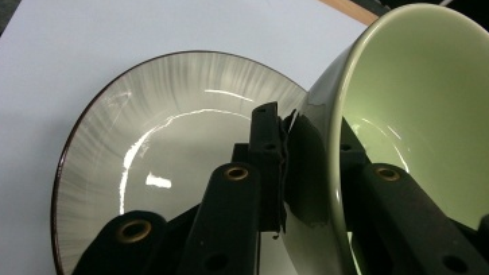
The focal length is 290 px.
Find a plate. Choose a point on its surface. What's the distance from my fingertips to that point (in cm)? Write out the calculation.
Where the fingertips would meet: at (291, 138), depth ≈ 11.4 cm
Plate: at (163, 139), depth ≈ 16.7 cm
Ahead = object depth − fingertip depth = 16.7 − 11.4 = 5.3 cm
Right of the fingertips ≈ -6.9 cm
Down from the fingertips ≈ 0.4 cm
Straight-line distance = √(ahead² + right² + down²) = √(5.3² + (-6.9)² + 0.4²) = 8.7 cm
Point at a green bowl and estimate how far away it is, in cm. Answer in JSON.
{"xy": [441, 111], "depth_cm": 17.2}
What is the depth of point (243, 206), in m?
0.061
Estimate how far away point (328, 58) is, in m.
0.325
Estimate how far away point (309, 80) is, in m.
0.286
